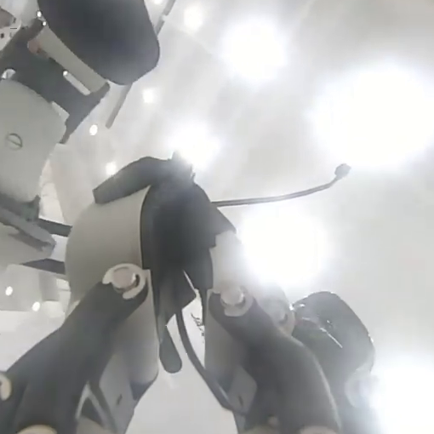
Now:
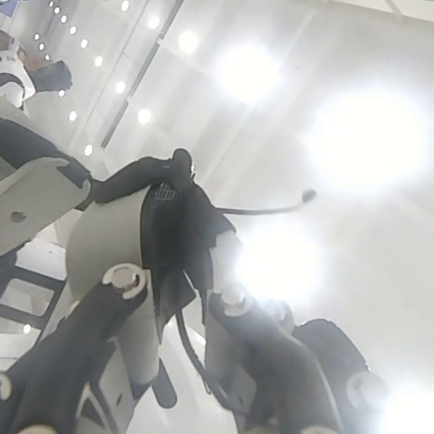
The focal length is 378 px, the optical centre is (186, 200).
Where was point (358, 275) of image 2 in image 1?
[364, 254]
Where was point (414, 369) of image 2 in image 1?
[417, 346]
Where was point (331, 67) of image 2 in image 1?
[340, 43]
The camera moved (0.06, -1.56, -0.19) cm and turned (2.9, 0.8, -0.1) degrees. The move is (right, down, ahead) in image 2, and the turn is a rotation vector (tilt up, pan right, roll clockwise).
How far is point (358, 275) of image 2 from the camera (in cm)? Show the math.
Same point in image 1: (364, 254)
Lens distortion: small
With the camera's turn undone = (364, 254) rotated by (-2.9, -0.8, 0.1) degrees = (359, 274)
Parallax in x = 359 - 358 = 1 px, too small to triangulate
Estimated depth ≈ 377.8 cm
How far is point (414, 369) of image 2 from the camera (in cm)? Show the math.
Same point in image 1: (417, 346)
Lens distortion: small
With the camera's turn undone = (417, 346) rotated by (-2.9, -0.8, 0.1) degrees = (414, 367)
Parallax in y = 367 - 369 = -2 px, too small to triangulate
Estimated depth ≈ 326.3 cm
